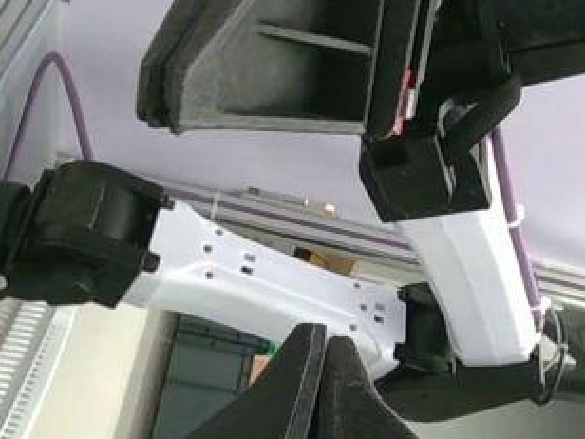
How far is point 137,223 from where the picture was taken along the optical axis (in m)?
0.485

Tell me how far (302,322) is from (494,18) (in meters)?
0.274

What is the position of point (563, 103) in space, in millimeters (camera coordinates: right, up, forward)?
(266, 114, 717)

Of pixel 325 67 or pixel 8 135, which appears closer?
pixel 325 67

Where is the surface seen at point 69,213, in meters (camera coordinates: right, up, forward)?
(-0.135, 0.003, 0.466)

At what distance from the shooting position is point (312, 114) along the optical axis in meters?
0.207

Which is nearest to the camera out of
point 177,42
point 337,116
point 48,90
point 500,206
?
point 177,42

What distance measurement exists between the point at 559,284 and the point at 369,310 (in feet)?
1.520

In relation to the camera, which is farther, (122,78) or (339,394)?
(122,78)

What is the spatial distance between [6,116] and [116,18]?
0.160 metres

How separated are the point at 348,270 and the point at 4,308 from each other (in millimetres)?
385

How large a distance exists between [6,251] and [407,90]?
13.28 inches

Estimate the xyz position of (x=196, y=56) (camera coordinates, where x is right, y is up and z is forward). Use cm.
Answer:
(-1.9, 3.3, 15.4)

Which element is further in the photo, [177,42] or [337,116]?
[337,116]

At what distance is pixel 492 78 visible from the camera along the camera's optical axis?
1.015ft

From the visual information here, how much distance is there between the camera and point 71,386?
2.569 m

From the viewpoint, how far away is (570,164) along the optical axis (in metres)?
0.774

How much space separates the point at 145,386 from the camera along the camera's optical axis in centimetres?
259.2

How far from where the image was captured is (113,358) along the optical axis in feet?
8.742

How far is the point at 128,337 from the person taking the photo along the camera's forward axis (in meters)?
2.730

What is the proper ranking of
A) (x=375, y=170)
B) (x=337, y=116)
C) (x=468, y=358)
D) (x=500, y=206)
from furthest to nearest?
1. (x=468, y=358)
2. (x=500, y=206)
3. (x=375, y=170)
4. (x=337, y=116)

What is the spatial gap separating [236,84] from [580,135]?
2.136 feet

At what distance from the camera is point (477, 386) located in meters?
0.510
